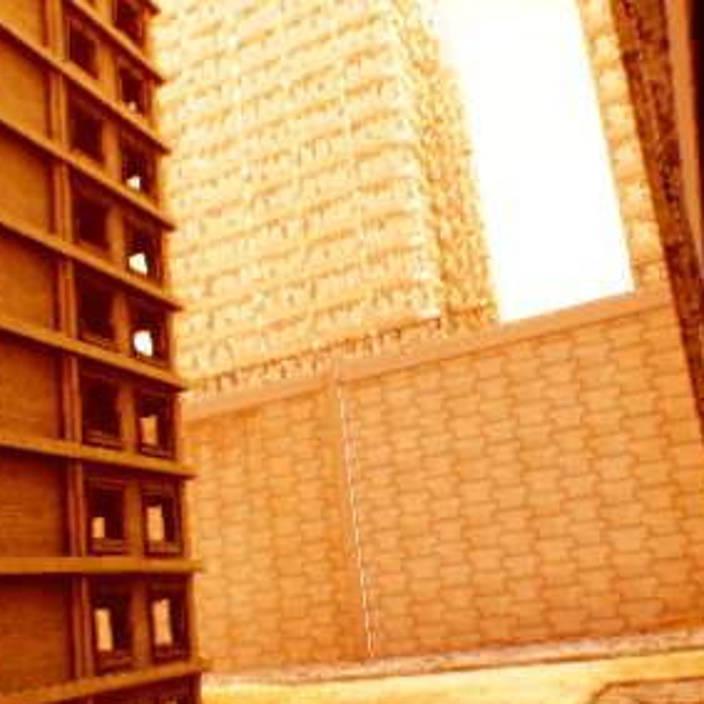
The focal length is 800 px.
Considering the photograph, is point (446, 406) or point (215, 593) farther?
point (215, 593)

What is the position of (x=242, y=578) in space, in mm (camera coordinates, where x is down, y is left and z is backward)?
(15349, 7309, -52038)

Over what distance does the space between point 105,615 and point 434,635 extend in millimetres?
25001

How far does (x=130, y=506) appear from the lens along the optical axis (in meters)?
23.5

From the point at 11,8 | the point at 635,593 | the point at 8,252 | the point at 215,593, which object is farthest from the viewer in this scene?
the point at 215,593

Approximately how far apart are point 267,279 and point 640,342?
3345cm

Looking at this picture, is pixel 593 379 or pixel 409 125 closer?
pixel 593 379

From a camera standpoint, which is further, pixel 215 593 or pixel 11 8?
pixel 215 593

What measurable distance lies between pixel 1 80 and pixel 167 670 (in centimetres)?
1743

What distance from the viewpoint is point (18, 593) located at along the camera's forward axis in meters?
19.0

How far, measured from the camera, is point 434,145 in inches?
2930

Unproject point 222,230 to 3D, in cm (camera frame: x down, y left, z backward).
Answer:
(-1028, 1131, -7168)

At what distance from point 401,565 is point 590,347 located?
1721 cm

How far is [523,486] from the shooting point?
45745mm

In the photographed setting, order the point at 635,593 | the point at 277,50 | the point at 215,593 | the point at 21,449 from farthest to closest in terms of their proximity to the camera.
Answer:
the point at 277,50 > the point at 215,593 > the point at 635,593 > the point at 21,449

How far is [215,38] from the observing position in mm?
77322

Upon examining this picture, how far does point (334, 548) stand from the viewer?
49.8m

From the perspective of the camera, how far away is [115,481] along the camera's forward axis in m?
23.0

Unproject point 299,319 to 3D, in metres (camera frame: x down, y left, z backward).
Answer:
(-2.30, 4.24, -66.04)

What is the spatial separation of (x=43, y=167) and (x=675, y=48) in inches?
912

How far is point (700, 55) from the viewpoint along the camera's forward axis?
314cm

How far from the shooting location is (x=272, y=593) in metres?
50.8

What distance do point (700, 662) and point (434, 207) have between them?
4661 centimetres
